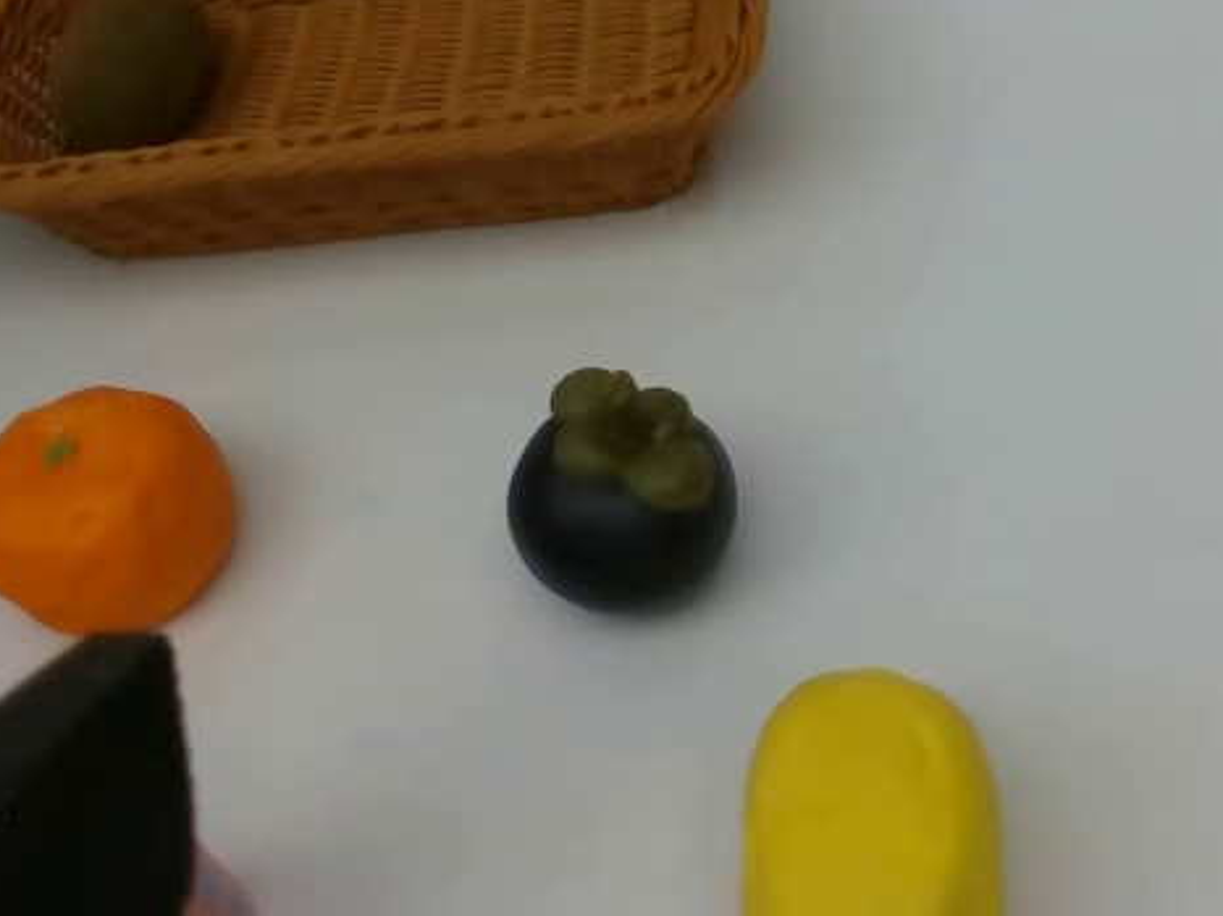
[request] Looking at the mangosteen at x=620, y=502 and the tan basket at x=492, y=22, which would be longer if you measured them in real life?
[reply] The tan basket
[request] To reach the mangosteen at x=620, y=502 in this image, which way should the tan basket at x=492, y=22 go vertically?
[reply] Down
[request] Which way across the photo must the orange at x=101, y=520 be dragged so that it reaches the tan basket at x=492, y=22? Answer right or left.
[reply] Right
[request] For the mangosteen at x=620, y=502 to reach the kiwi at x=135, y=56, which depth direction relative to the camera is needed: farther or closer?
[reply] Farther
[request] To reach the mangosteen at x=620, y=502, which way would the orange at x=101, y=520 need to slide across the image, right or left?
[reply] Right
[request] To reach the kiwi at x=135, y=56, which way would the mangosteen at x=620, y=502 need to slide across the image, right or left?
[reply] Left
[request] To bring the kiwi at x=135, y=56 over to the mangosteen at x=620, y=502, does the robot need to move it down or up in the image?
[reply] Down
